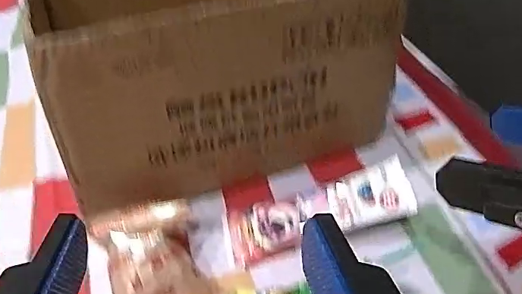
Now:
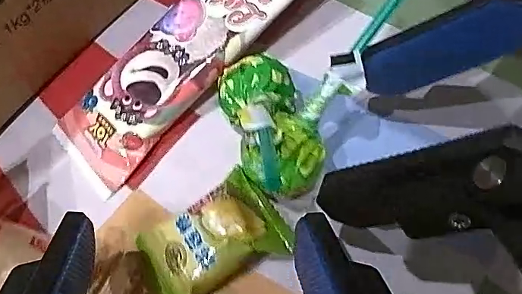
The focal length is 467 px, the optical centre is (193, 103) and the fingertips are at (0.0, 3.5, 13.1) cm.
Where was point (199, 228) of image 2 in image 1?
out of view
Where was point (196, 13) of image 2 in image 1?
[323, 200]
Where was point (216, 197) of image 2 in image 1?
[280, 291]
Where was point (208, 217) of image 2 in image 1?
out of view
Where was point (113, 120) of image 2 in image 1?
[255, 231]
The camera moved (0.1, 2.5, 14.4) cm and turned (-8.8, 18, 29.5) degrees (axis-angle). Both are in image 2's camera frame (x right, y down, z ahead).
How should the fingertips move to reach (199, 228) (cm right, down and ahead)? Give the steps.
Same point in image 1: out of view, so can't triangulate
Estimated depth ~ 12.7 cm
Right of the camera = (x - centre x) * depth / focal length = (199 - 193) * 12.7 / 467 = 0.2 cm
Down from the camera = (y - centre y) * depth / focal length = (228 - 103) * 12.7 / 467 = 3.4 cm
From the fingertips = (right, down, depth) - fingertips = (0.2, 3.4, 12.7) - (0.0, 3.5, 13.1) = (0.2, -0.1, -0.4) cm
Would closing now pinch that exact spot? yes
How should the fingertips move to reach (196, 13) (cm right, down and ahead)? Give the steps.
Same point in image 1: (323, 200)
Lens distortion: small
Corrected for the turn = (323, 200) rotated by (8.8, -18, -29.5) degrees = (190, 91)
Disparity in y = 91 - 13 = 78 px
Pixels from centre = 91 - 103 = -12 px
Depth = (focal length * move down - pixels from centre * move ahead) / disparity = (467 * 2.5 - (-12) * 14.4) / 78 = (1167.5 - (-172.8)) / 78 = 1340.3 / 78 = 17.2 cm
Right of the camera = (x - centre x) * depth / focal length = (196 - 193) * 17.2 / 467 = 0.1 cm
Down from the camera = (y - centre y) * depth / focal length = (13 - 103) * 17.2 / 467 = -3.3 cm
From the fingertips = (right, down, depth) - fingertips = (0.1, -3.3, 17.2) - (0.0, 3.5, 13.1) = (0.1, -6.8, 4.1) cm
Would closing now pinch that exact spot? no
